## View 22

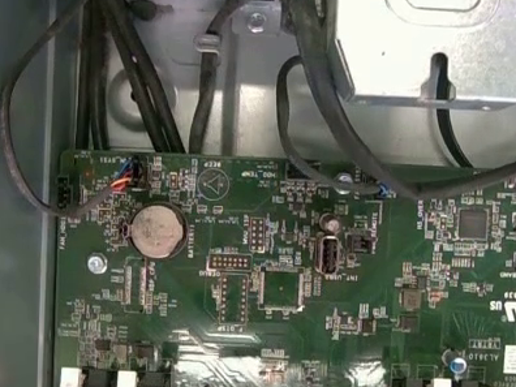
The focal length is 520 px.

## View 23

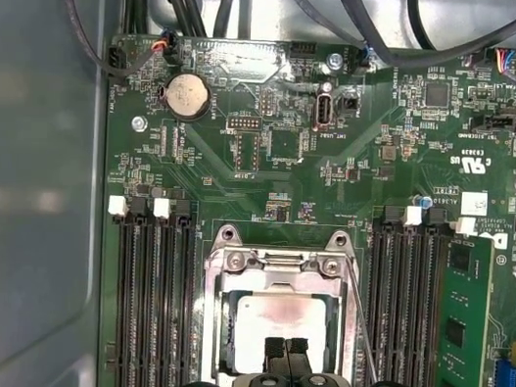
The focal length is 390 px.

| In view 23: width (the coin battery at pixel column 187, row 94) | 2.2 cm |
